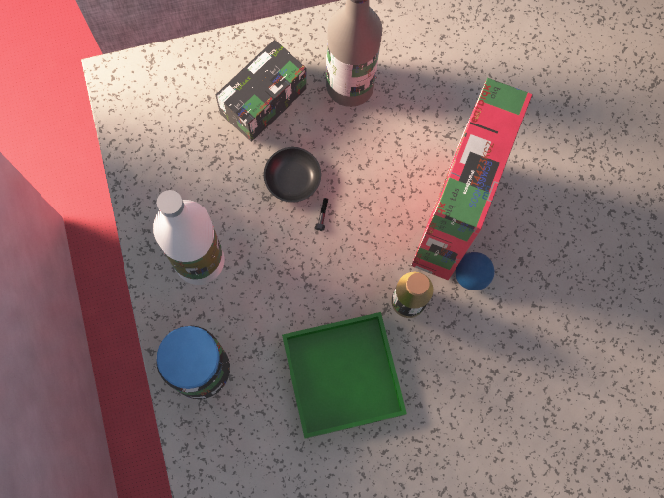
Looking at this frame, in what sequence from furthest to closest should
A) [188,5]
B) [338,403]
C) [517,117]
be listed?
[188,5], [338,403], [517,117]

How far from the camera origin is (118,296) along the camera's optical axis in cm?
217.0

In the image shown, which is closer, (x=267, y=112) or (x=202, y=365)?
(x=202, y=365)

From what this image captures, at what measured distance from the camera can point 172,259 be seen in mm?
1261

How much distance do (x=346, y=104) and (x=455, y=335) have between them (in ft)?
1.288

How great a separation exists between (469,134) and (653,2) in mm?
570

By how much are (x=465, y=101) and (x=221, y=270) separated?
1.515 ft

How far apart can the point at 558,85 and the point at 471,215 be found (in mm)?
460

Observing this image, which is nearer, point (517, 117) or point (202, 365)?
point (517, 117)

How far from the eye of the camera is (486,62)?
1.495 m

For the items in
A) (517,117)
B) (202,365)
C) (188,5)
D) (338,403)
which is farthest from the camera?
(188,5)

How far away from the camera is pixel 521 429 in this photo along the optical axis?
4.460ft

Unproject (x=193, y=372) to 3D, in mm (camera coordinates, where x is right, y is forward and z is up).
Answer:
(-181, 1232, -161)

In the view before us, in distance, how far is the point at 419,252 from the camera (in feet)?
4.350

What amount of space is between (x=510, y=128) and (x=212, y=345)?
471 mm

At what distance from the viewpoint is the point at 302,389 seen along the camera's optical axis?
1.364 m

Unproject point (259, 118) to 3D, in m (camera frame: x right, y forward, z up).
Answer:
(-0.108, 1.402, 0.194)

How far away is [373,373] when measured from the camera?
54.00 inches

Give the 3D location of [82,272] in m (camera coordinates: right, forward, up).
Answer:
(-0.579, 2.182, -0.054)

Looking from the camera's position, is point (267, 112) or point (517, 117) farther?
point (267, 112)

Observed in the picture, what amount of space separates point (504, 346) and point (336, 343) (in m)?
0.246

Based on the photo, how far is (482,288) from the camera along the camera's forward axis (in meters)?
1.374

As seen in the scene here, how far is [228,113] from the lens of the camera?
4.657ft
